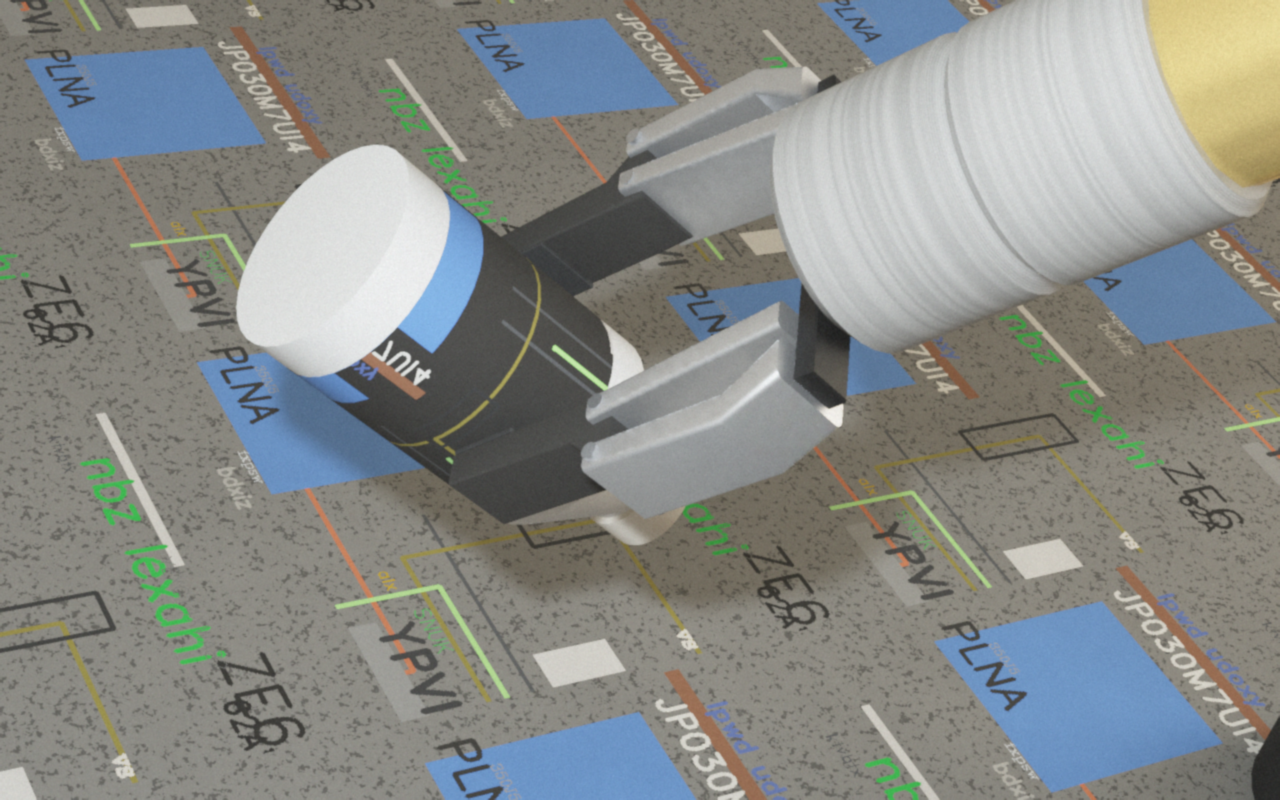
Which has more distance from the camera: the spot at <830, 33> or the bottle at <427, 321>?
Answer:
The spot at <830, 33>
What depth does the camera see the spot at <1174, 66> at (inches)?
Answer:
20.5 inches
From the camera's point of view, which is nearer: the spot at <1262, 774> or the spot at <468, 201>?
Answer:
The spot at <1262, 774>
